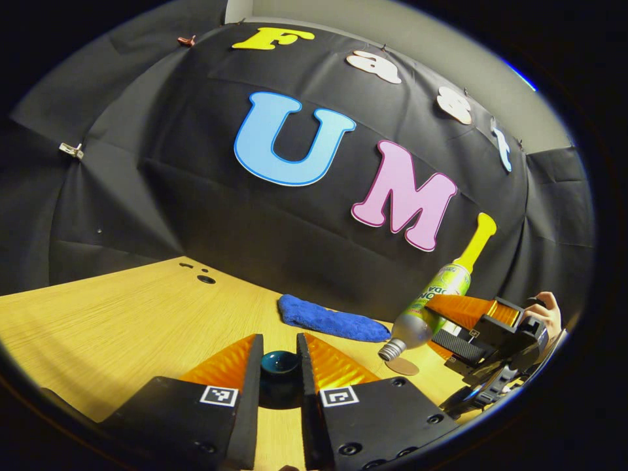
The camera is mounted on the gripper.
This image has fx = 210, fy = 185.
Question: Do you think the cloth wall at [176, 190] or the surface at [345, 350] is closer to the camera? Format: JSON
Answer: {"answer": "surface at [345, 350]"}

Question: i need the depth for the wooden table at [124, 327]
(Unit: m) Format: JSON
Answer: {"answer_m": 0.164}

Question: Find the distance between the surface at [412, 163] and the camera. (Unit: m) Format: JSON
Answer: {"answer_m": 0.630}

